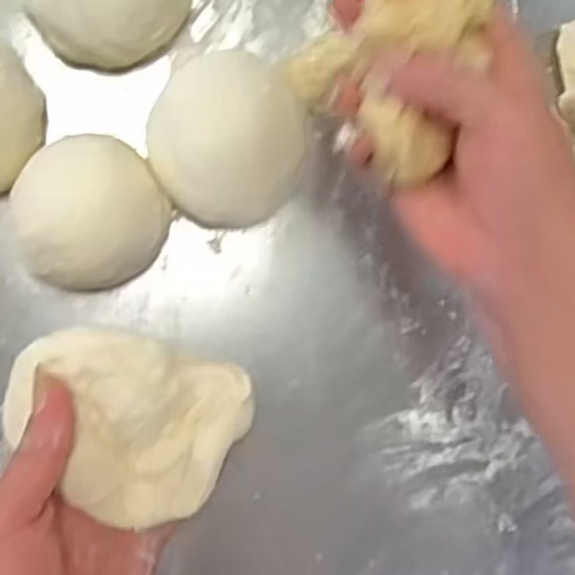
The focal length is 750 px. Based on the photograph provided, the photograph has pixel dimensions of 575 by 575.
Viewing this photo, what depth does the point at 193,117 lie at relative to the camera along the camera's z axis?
36.3 cm

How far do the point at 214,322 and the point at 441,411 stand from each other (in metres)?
0.144

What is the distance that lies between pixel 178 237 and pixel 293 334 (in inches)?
3.42

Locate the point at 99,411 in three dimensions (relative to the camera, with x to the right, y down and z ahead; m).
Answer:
(-0.084, 0.055, 0.334)

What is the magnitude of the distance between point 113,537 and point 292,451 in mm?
120

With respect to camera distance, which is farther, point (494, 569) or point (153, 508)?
point (494, 569)

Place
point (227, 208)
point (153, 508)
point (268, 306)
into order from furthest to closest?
point (268, 306), point (227, 208), point (153, 508)

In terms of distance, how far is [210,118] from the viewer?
36.1cm

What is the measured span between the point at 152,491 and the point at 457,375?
0.654 feet

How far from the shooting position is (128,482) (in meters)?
0.345

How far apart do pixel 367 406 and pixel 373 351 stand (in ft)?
0.104

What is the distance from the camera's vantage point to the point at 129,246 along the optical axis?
1.242ft

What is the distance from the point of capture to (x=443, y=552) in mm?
456

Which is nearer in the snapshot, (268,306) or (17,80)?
(17,80)

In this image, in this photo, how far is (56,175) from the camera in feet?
1.152

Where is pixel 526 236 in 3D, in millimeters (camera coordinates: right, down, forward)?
(98, -21, 315)

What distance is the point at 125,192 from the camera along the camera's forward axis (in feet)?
1.197

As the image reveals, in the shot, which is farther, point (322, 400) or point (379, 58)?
point (322, 400)

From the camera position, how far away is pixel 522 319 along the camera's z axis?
324mm

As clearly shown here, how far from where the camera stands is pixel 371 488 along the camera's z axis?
44.7 centimetres

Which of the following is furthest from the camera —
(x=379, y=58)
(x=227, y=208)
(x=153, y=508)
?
(x=227, y=208)

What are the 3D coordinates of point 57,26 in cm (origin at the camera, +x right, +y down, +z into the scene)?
(-11.6, -13.2, 36.5)

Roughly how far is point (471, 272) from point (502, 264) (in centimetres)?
1.6
